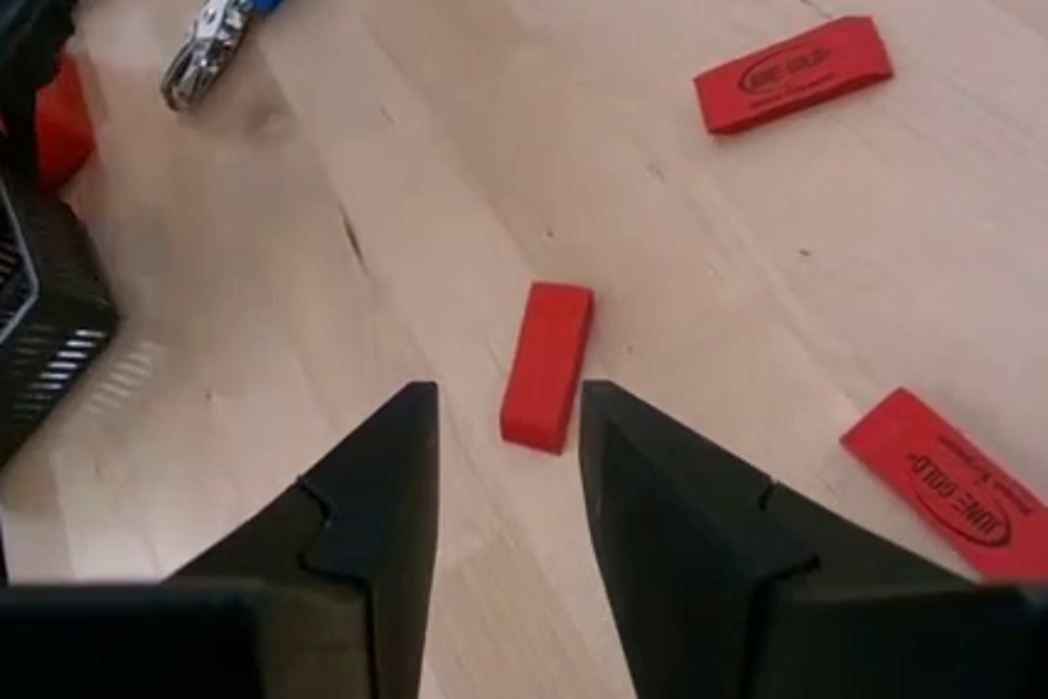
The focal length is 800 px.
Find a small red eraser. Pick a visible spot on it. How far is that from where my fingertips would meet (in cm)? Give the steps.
Where the fingertips would meet: at (518, 419), depth: about 10.9 cm
Small red eraser: at (982, 510), depth: about 17.4 cm
Forward = object depth - fingertip depth = 17.4 - 10.9 = 6.5 cm
Right of the fingertips: about 10.8 cm
Down from the fingertips: about 3.1 cm
Total distance = sqrt(forward^2 + right^2 + down^2) = sqrt(6.5^2 + 10.8^2 + 3.1^2) = 13.0 cm
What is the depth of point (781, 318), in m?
0.216
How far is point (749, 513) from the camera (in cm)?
6.8
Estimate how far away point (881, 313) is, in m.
0.203
